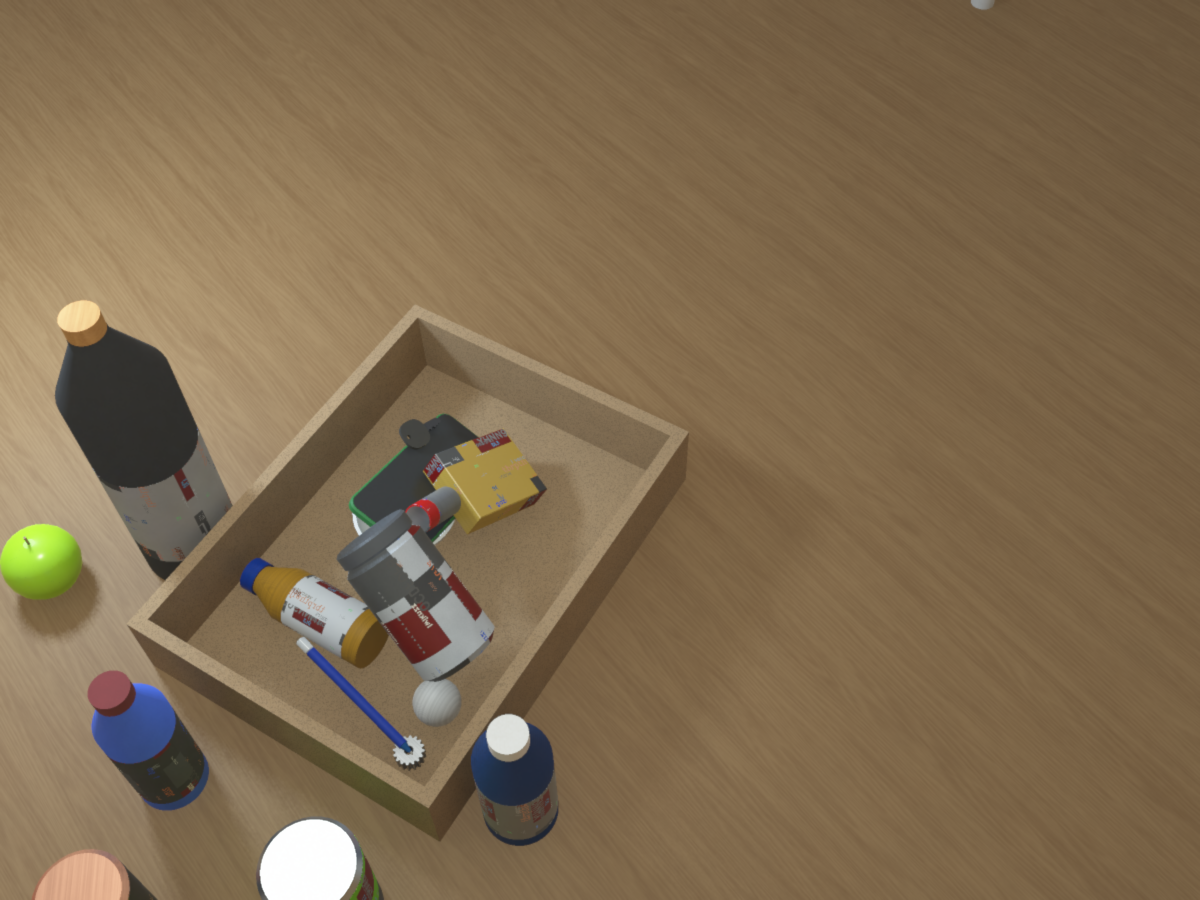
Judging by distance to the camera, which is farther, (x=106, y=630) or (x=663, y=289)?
(x=663, y=289)

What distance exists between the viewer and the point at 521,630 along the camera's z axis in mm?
1130

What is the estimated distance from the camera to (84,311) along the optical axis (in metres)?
0.939

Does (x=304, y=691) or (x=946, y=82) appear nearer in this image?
(x=304, y=691)

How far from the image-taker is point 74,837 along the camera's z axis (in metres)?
1.033

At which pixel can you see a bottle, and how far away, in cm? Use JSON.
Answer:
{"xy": [138, 437], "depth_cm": 99.3}

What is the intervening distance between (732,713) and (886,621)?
0.533ft

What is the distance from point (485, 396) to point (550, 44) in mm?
549

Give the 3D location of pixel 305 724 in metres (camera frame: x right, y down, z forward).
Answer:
(-0.227, 0.211, 1.005)

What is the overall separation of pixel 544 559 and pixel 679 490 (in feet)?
0.475

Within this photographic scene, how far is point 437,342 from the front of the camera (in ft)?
4.132

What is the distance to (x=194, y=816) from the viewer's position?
3.416ft

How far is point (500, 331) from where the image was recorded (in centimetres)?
133.2

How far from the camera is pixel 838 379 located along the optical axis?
128.9 centimetres

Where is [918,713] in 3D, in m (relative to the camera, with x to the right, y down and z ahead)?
(0.264, 0.219, 1.084)

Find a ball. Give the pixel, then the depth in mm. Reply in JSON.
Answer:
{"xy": [437, 702], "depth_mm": 1051}

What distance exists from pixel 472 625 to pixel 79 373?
35.2 cm

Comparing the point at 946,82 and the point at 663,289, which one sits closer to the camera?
the point at 663,289

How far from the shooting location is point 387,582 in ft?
3.344
